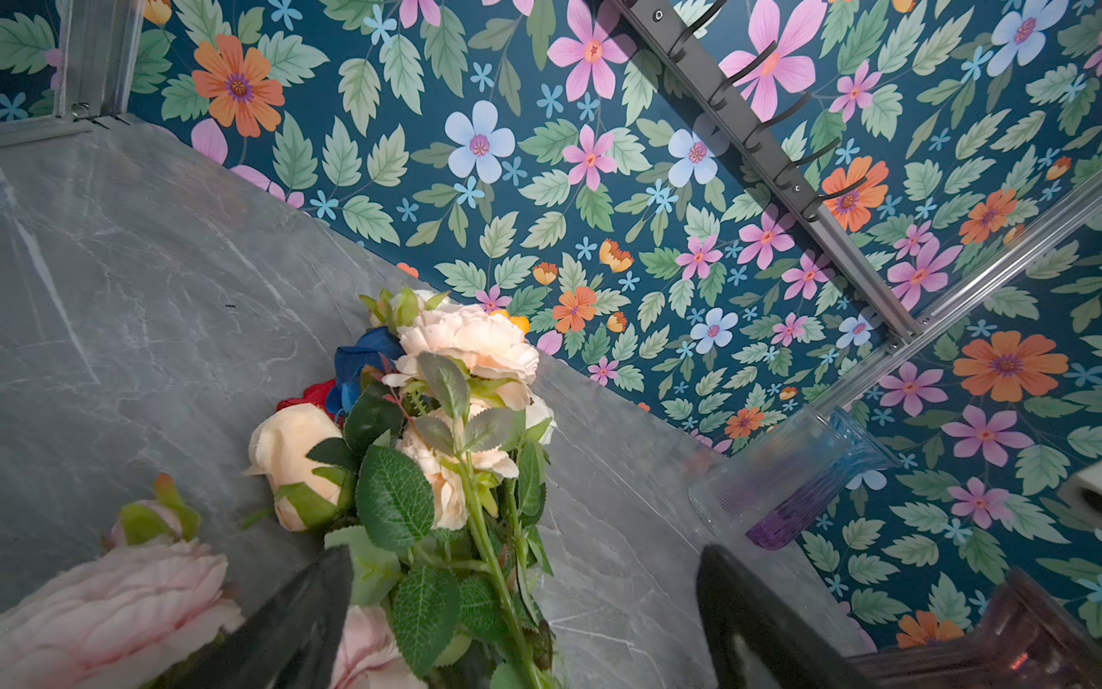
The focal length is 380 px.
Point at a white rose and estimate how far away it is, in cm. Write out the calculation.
Pixel: (465, 333)
Endpoints: (399, 339), (537, 365)
Apparent span = sqrt((537 - 399)**2 + (365 - 339)**2) = 140 px
Actual span ~ 7.2 cm
Depth = focal length * actual span / apparent span = 380 * 7.2 / 140 = 19.5 cm
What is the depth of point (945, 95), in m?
0.528
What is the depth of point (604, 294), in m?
0.630
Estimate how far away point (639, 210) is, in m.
0.568
